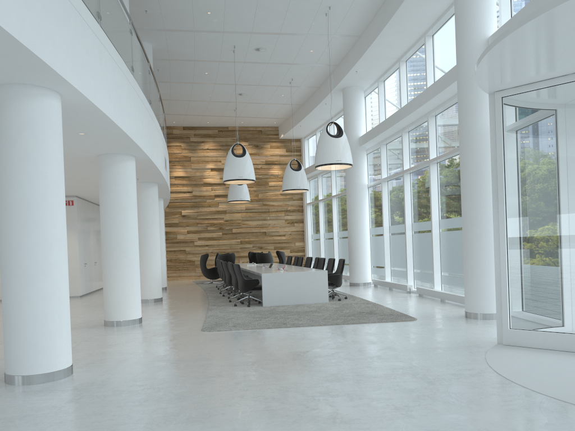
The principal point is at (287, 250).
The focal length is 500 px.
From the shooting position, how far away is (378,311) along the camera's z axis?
372 inches

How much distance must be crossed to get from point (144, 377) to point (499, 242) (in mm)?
4485

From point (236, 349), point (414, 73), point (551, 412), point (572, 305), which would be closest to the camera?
point (551, 412)

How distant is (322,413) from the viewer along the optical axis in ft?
12.9

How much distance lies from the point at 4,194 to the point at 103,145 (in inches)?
128

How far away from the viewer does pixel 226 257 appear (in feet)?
58.3

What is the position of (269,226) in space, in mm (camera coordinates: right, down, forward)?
(-819, -1057, 22351)

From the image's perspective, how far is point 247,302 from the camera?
11.9 meters

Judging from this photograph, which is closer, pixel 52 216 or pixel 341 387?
pixel 341 387

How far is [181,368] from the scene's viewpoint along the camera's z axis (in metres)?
5.57

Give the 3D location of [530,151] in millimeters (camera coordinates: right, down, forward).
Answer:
(2881, -1169, 5894)

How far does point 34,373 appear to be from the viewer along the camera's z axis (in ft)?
16.9

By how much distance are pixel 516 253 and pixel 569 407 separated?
8.37 feet

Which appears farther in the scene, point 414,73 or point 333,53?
point 333,53

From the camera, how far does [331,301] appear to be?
11.5 meters

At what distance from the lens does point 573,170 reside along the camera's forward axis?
18.4ft

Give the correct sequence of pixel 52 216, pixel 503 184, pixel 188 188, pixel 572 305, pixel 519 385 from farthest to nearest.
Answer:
pixel 188 188 → pixel 503 184 → pixel 572 305 → pixel 52 216 → pixel 519 385

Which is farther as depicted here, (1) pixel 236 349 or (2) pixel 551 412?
(1) pixel 236 349

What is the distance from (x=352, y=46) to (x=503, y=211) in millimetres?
9084

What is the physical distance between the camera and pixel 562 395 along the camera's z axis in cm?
411

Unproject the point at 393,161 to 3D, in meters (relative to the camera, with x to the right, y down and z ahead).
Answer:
(3.02, -2.53, 14.21)

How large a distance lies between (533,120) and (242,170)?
27.1 feet

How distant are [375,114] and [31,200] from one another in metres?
12.1
